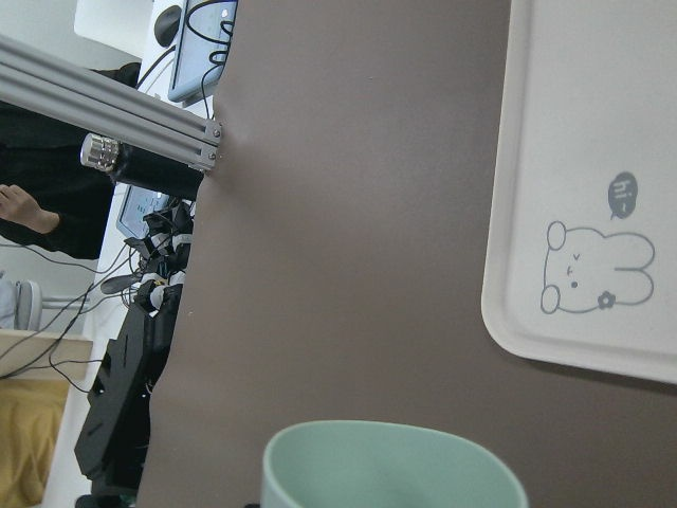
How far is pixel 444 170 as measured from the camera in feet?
1.301

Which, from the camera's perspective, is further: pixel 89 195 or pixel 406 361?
pixel 89 195

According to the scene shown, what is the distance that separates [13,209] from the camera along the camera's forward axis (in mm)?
1178

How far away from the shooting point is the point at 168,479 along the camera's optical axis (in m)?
0.599

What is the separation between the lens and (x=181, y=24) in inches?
42.42

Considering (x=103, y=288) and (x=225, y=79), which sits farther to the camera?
(x=103, y=288)

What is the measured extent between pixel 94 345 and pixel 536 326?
1.081 m

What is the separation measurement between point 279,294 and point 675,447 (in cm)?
36.0

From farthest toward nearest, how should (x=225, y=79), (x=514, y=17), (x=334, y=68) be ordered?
(x=225, y=79) → (x=334, y=68) → (x=514, y=17)

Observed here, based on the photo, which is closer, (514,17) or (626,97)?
(626,97)

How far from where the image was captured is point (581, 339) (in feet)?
0.980

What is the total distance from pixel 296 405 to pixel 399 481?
302 millimetres

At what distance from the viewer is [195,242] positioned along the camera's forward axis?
0.675 m

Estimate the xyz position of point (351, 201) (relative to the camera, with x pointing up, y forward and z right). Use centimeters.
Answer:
(5.3, 46.8, 1.2)

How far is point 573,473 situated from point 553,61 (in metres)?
0.270

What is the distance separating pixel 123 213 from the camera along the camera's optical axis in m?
1.122

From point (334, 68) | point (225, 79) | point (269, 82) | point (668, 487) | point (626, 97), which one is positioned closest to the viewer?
point (668, 487)

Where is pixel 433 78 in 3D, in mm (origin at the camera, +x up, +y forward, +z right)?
(154, 425, 81)

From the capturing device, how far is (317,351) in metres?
0.461

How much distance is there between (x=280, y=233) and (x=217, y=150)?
0.684 ft

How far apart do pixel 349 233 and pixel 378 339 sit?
107 mm

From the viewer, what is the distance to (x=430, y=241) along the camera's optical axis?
394mm

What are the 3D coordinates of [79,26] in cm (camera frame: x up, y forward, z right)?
(87.9, 187.3, -99.1)
